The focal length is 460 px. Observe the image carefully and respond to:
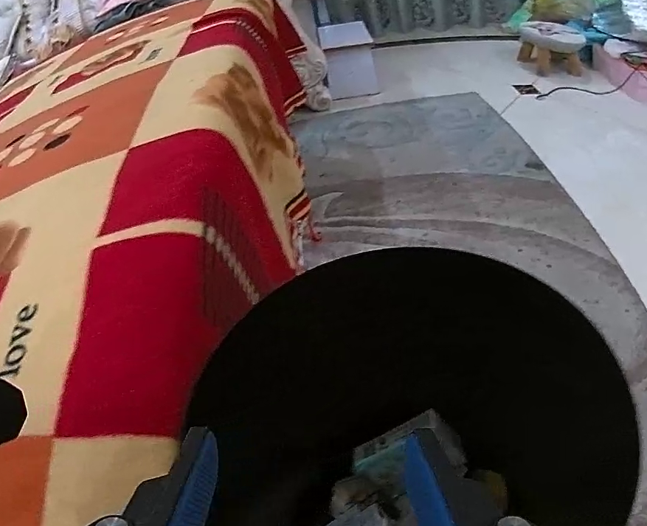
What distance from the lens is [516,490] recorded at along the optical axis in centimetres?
26.6

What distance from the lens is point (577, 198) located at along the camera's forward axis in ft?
3.174

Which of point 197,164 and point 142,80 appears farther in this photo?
point 142,80

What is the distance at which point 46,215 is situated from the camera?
12.83 inches

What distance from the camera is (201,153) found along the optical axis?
0.340 metres

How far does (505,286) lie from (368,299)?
0.076 meters

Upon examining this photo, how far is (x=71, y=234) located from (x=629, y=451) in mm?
355

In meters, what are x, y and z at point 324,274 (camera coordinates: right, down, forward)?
(0.001, 0.006, 0.241)

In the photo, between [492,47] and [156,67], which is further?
[492,47]

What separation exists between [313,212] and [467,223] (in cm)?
34.6

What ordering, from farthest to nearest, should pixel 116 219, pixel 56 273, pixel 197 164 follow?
pixel 197 164 → pixel 116 219 → pixel 56 273

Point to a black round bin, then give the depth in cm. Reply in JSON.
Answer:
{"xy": [448, 319], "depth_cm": 25.1}

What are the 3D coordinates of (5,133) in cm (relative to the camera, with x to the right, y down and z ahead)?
(-47.4, -21.6, 55.1)

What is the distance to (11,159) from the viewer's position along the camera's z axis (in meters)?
0.450

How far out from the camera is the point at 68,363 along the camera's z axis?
0.207 metres

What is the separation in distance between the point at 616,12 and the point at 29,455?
2.071 meters

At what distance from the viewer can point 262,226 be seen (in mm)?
396

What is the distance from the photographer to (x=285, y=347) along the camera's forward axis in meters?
0.243
